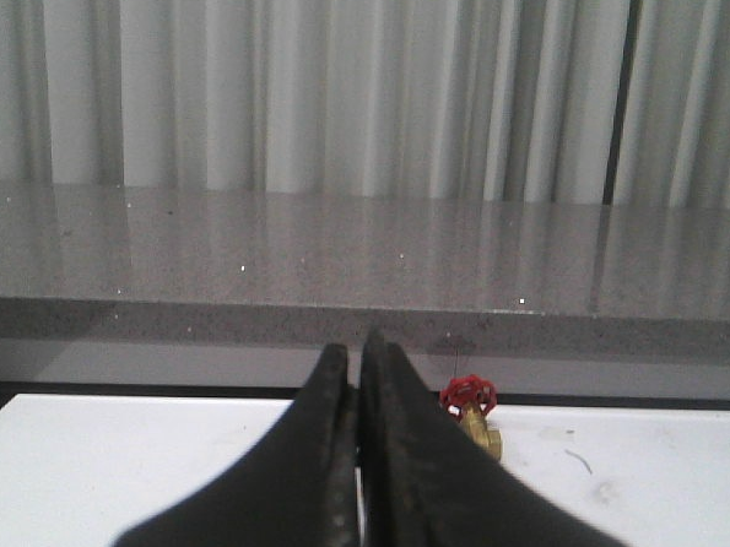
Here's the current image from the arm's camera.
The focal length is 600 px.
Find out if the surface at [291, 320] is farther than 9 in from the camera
Yes.
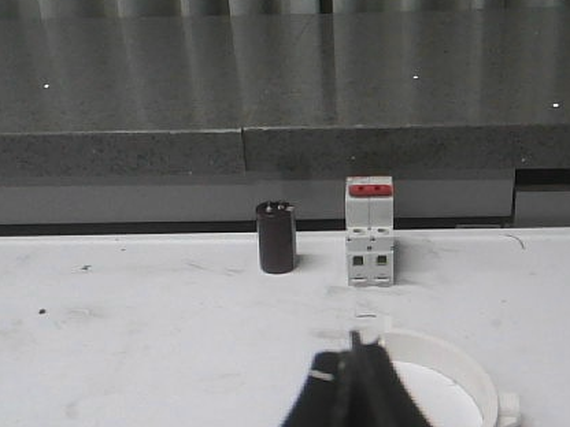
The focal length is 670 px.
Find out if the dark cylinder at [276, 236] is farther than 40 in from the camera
No.
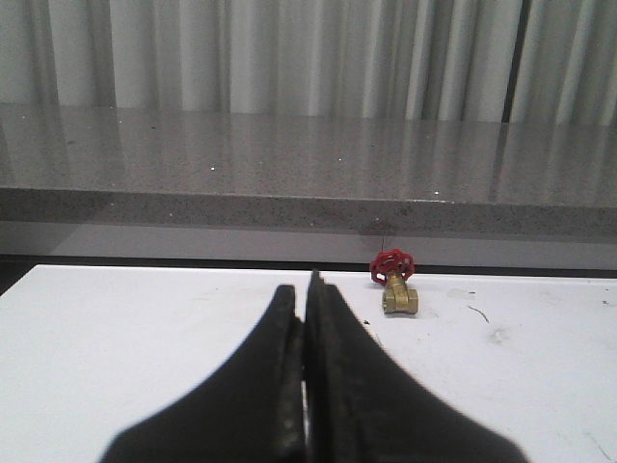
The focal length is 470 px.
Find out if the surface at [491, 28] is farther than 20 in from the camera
Yes.
